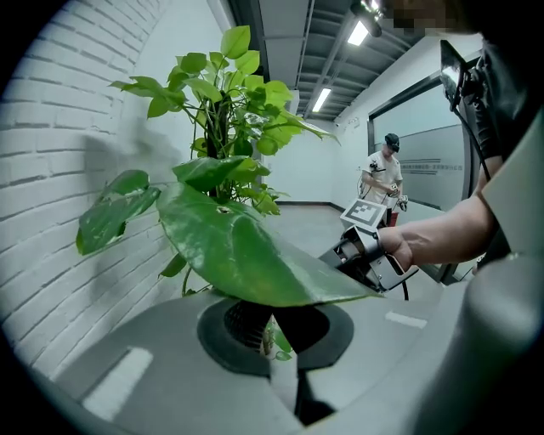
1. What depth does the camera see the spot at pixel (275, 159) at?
It's about 3734 mm away.
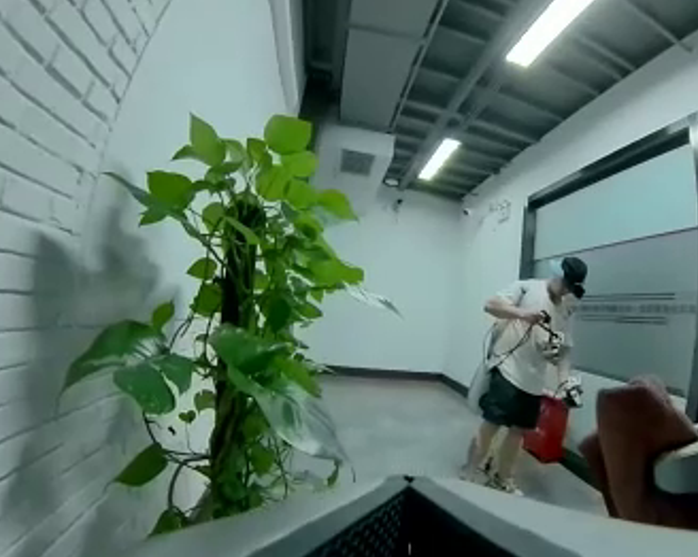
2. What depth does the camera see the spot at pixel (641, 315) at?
It's about 1608 mm away.
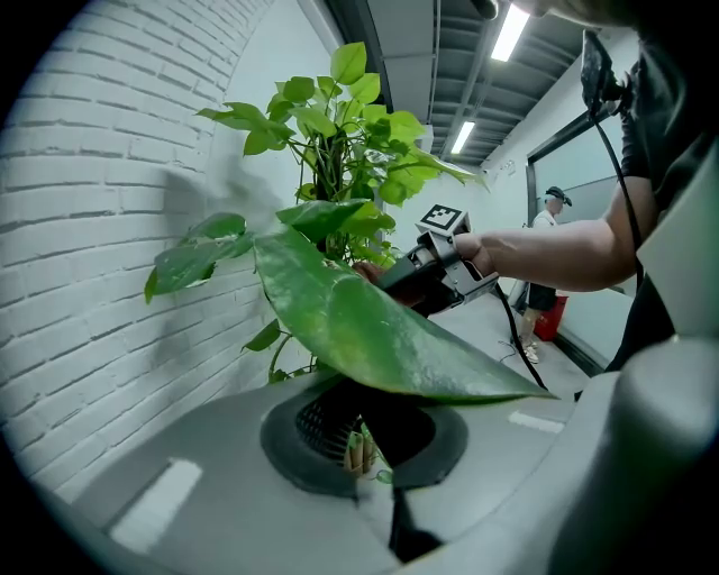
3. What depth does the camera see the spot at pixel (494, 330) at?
It's about 1735 mm away.
